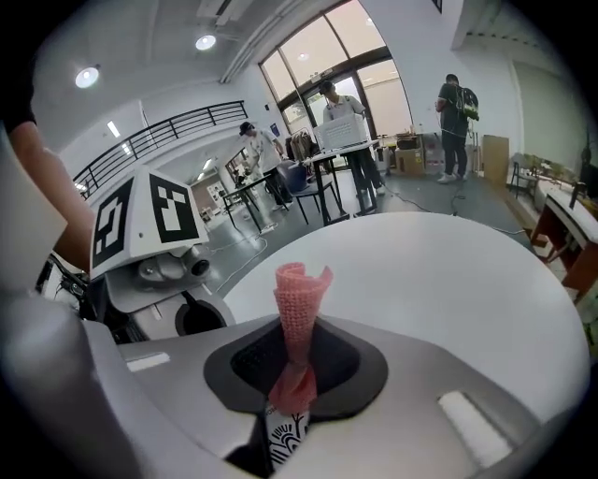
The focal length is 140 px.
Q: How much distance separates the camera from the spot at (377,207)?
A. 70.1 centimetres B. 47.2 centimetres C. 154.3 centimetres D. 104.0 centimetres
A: C. 154.3 centimetres
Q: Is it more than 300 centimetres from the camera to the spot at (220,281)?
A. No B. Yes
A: A. No
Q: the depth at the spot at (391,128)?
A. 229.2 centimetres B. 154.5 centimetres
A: A. 229.2 centimetres
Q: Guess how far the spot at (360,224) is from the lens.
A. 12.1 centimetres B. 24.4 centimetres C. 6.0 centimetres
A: B. 24.4 centimetres
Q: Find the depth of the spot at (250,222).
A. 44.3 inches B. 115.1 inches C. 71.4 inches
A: B. 115.1 inches
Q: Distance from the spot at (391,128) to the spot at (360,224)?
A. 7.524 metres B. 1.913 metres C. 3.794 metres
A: C. 3.794 metres
